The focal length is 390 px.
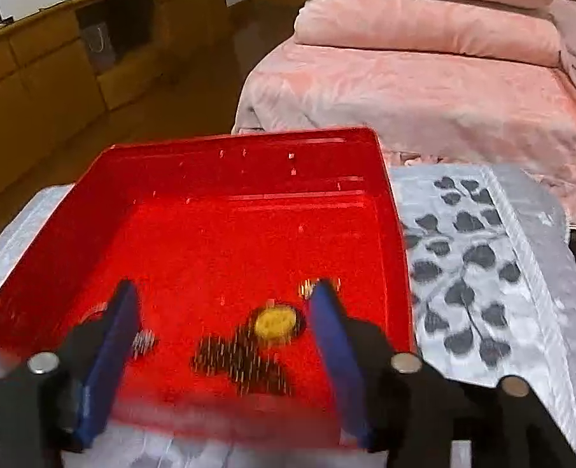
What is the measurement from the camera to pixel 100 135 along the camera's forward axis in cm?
160.0

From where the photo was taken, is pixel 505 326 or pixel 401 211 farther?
pixel 401 211

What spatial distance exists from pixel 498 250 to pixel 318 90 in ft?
1.661

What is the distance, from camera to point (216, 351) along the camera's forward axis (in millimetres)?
243

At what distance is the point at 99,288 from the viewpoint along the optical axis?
29.5 cm

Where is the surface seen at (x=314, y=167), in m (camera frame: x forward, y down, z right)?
(0.331, -0.057, 0.023)

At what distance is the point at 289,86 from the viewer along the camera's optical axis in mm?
703

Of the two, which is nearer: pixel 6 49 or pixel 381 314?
pixel 381 314

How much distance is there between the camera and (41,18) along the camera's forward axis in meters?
1.214

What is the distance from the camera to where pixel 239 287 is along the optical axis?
0.284 m

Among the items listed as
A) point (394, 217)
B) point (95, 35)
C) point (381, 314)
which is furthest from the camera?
point (95, 35)

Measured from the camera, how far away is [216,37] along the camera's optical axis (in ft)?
7.919

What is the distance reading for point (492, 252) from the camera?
0.277 m

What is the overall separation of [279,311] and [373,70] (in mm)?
609

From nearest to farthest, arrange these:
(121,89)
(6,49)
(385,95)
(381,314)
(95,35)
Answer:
(381,314) → (385,95) → (6,49) → (95,35) → (121,89)

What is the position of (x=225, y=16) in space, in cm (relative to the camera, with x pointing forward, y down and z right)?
(246.4, -154.4, -40.7)

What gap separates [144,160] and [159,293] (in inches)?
5.19

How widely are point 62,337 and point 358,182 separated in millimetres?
273

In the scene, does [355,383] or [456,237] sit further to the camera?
[456,237]

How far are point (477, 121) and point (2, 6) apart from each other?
7.016 feet

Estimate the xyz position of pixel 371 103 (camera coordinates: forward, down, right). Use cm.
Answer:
(64.9, -22.3, 15.1)

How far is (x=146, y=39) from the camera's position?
1.992 meters

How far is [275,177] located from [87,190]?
0.165 m
